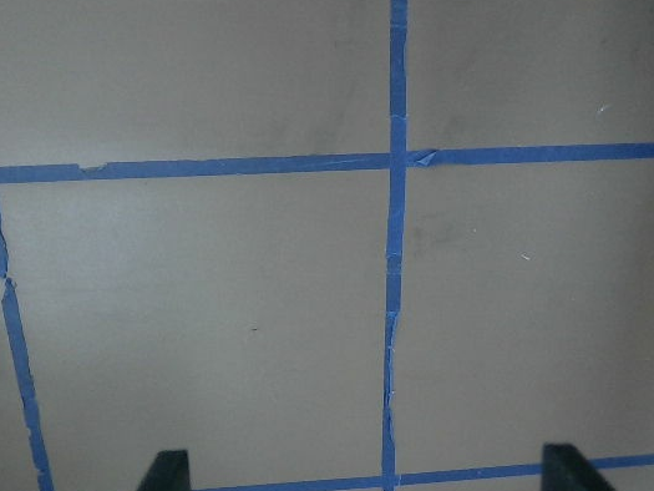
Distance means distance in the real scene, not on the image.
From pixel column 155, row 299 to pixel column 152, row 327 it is 19 millimeters.
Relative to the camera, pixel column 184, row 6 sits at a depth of 315 millimeters.
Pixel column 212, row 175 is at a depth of 344 millimeters.
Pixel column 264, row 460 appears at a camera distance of 409 millimeters.
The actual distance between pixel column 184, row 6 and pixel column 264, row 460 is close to 300 millimeters.
